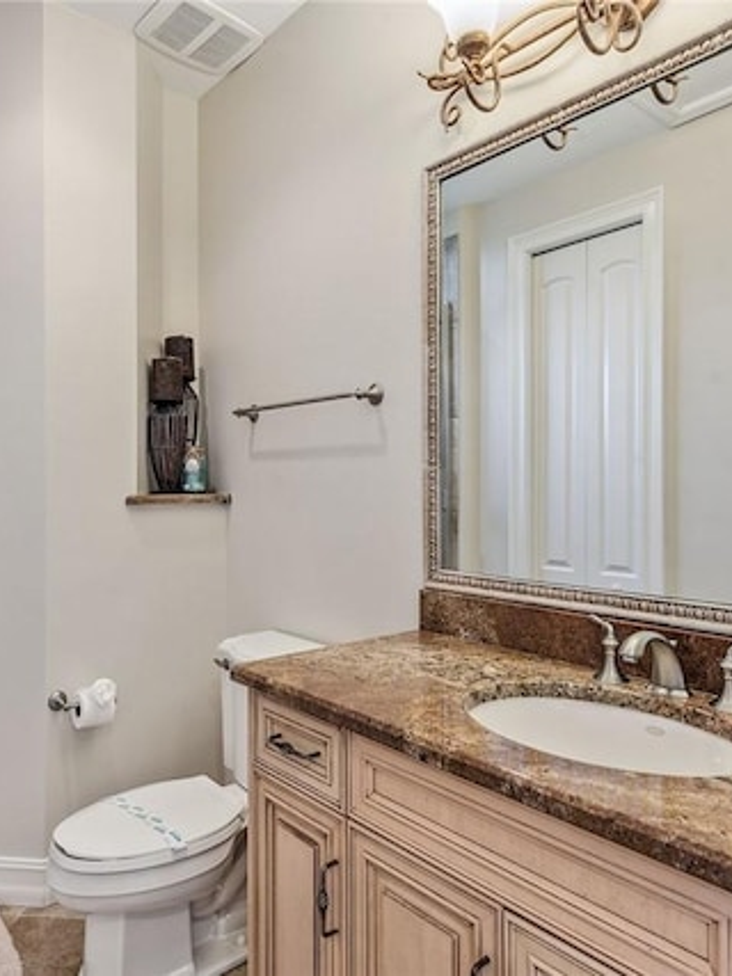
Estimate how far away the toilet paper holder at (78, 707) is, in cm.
198.5
